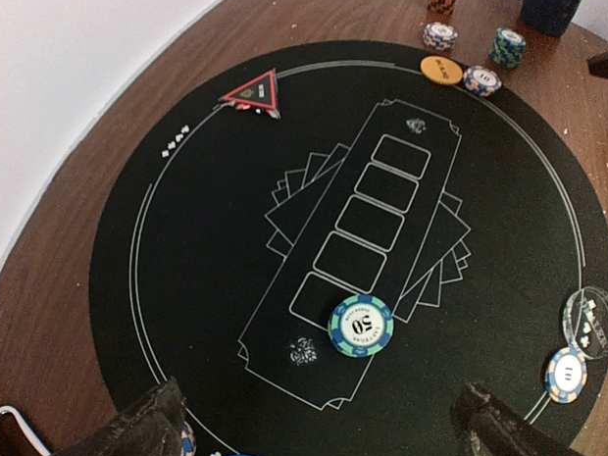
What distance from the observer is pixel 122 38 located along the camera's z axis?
34.3 cm

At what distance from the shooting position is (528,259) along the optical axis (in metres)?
0.222

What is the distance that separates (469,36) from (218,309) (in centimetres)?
44.4

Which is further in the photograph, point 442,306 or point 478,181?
point 478,181

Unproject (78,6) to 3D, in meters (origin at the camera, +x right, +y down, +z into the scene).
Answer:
(-0.261, -0.256, 0.262)

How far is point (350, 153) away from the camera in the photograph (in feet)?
0.909

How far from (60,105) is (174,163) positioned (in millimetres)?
191

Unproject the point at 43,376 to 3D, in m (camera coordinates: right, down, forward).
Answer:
(-0.236, 0.130, 0.213)

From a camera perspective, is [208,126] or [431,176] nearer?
[431,176]

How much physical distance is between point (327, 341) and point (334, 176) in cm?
13.2

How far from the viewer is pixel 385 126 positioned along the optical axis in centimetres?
28.8

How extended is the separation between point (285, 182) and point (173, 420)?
210 millimetres

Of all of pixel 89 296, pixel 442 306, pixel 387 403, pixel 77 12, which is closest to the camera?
pixel 387 403

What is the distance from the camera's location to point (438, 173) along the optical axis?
262 millimetres

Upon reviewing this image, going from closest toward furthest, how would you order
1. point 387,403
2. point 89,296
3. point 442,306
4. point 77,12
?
point 387,403 → point 442,306 → point 89,296 → point 77,12

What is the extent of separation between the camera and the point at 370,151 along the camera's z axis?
0.277m

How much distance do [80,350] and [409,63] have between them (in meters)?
0.433

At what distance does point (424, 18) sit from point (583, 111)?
249 millimetres

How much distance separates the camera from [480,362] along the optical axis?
19.5cm

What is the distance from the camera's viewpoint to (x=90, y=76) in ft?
1.074

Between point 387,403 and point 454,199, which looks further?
point 454,199

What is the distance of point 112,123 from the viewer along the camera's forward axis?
334 mm

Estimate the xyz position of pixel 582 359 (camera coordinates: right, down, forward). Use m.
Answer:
(0.212, 0.099, 0.176)
